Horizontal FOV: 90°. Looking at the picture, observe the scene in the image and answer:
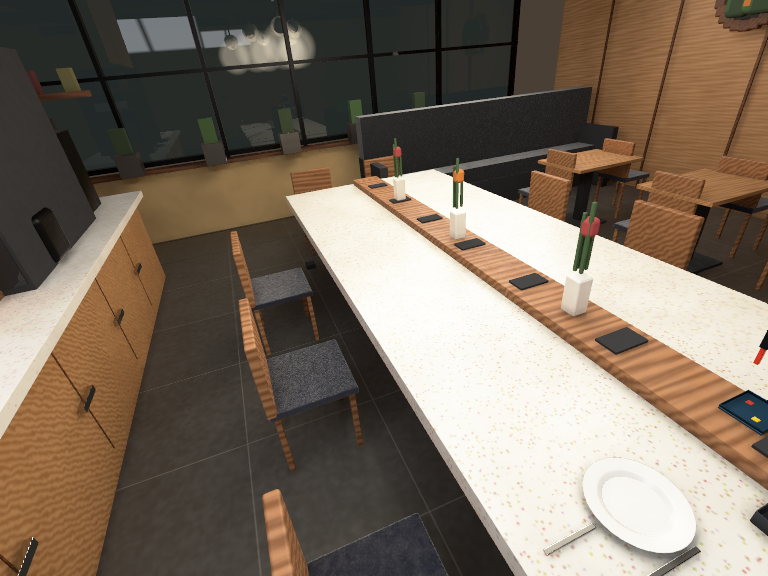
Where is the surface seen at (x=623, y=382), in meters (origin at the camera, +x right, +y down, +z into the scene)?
(0.881, 0.347, 1.415)

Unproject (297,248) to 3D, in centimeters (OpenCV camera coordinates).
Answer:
(-107.5, -49.1, 478.3)

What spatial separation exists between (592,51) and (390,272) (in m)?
5.872

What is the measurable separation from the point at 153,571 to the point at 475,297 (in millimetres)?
1971

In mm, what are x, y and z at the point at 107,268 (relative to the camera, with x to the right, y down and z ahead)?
(-2012, -142, 2801)

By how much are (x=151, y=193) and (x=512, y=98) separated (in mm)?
5026

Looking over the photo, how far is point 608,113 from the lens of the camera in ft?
19.227

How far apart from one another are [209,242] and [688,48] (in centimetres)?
650.7

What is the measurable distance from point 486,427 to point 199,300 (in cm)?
337.8

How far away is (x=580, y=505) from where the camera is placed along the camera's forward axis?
1.057 m

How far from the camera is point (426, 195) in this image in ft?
11.770

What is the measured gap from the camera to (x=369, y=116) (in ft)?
15.450

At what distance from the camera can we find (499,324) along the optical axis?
179.1 centimetres

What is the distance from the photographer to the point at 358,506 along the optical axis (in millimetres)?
1916

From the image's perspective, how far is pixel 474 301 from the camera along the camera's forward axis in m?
1.976

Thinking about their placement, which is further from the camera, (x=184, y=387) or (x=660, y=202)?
(x=660, y=202)

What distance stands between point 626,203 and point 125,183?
21.591ft

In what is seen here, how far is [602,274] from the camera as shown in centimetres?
210.4

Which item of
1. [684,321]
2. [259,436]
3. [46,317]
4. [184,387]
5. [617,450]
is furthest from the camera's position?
[184,387]

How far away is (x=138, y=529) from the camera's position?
1906mm

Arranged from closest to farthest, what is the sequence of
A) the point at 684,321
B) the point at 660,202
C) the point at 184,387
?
the point at 684,321 → the point at 184,387 → the point at 660,202

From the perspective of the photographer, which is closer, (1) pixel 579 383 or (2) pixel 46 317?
(1) pixel 579 383
